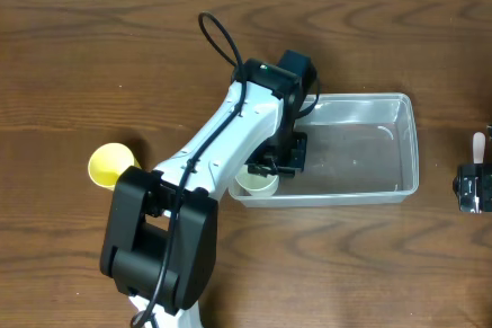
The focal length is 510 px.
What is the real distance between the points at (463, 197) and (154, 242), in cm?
42.0
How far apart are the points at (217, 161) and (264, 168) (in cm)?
26.6
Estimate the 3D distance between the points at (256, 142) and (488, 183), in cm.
32.1
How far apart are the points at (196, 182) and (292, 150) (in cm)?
31.1
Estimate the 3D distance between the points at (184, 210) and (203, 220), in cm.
2.0
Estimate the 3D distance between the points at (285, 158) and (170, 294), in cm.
32.6
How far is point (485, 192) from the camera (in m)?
0.690
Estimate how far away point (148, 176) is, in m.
0.472
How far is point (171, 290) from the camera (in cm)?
47.9
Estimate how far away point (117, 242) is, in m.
0.480
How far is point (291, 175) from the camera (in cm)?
78.5
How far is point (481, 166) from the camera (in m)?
0.702
